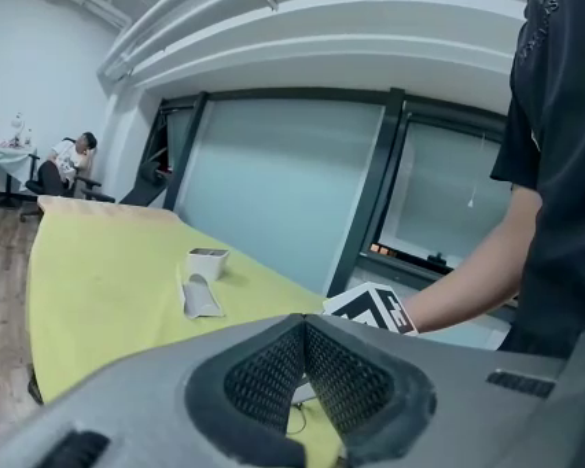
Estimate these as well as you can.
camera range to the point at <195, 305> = 47 cm.
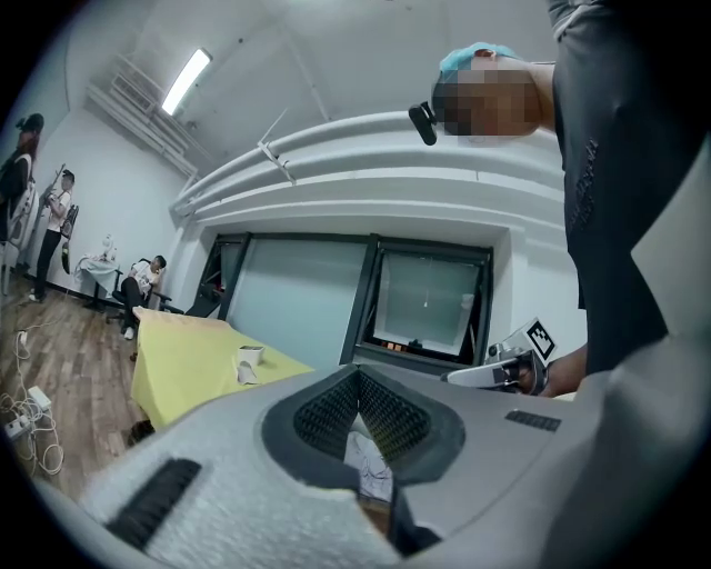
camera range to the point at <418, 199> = 109 cm.
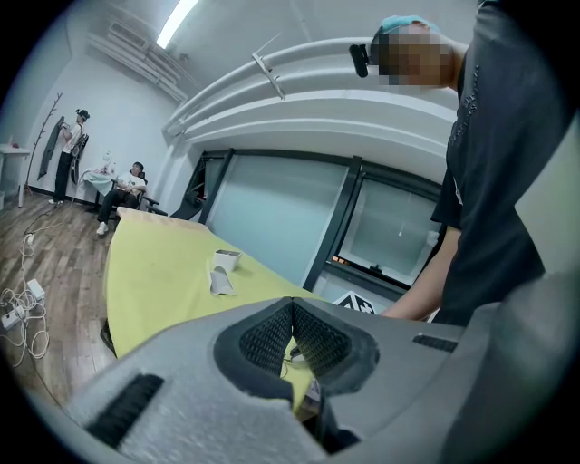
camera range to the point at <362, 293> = 95 cm.
